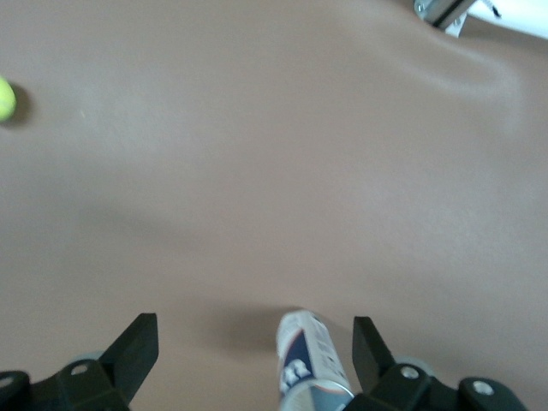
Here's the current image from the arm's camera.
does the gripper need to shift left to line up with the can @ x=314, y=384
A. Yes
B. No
B
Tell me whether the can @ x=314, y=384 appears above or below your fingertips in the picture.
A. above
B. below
B
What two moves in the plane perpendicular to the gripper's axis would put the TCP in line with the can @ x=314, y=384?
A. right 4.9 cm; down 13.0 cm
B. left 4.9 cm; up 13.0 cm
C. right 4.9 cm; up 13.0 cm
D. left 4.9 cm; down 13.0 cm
A
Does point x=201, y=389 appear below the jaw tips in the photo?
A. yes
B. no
A
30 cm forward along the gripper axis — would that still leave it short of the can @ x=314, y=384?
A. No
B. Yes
A
